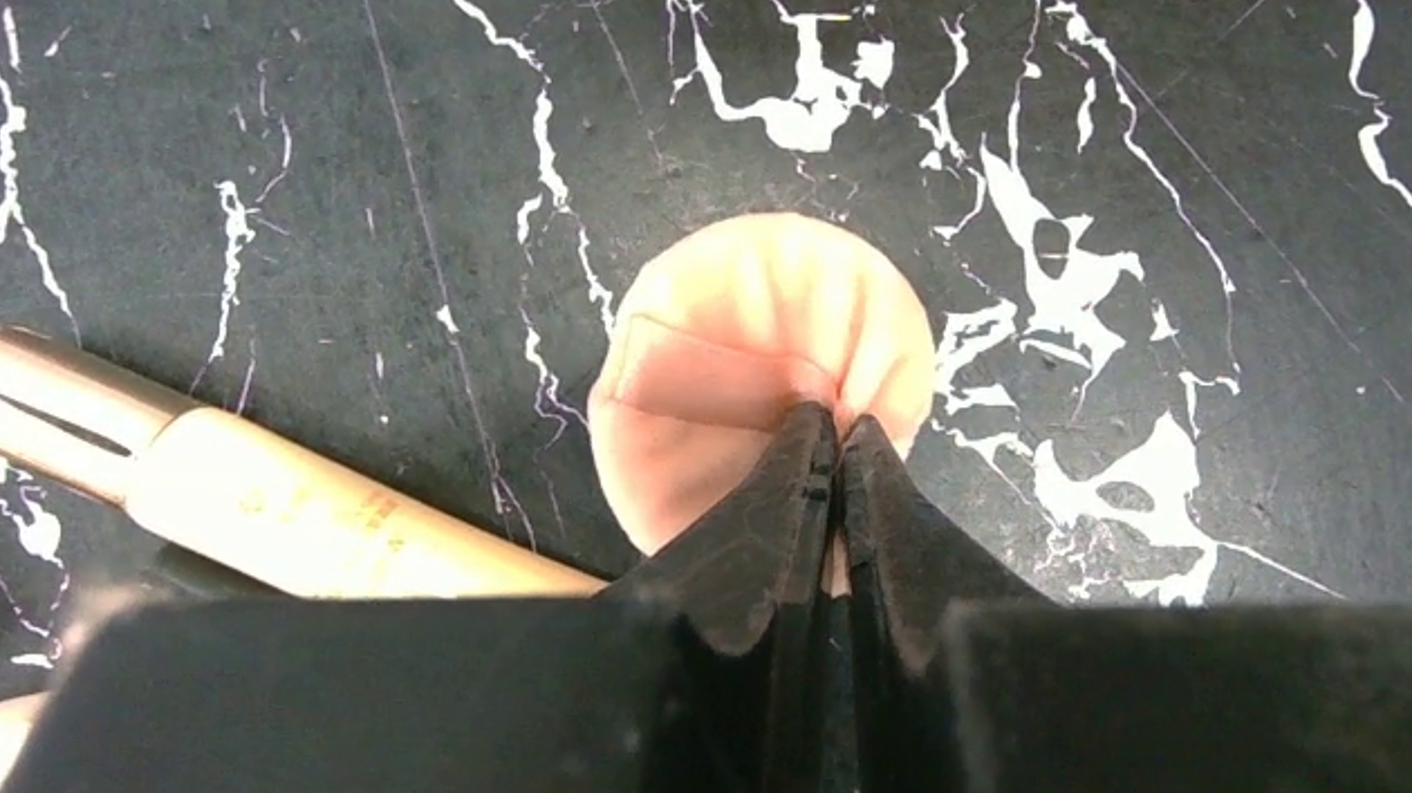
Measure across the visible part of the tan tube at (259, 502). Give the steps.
Physical size ≈ 1.9 cm
Endpoints: (230, 567), (287, 442)
Size in pixels = √((287 - 230)² + (567 - 442)²) = 137 px
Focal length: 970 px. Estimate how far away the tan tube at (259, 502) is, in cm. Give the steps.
Depth = focal length × physical size / size in pixels = 970 × 1.9 / 137 = 13.5 cm
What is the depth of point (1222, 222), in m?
0.161
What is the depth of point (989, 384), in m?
0.158
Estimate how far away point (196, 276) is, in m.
0.148
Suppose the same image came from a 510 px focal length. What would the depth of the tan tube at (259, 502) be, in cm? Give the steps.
Depth = focal length × physical size / size in pixels = 510 × 1.9 / 137 = 7.1 cm
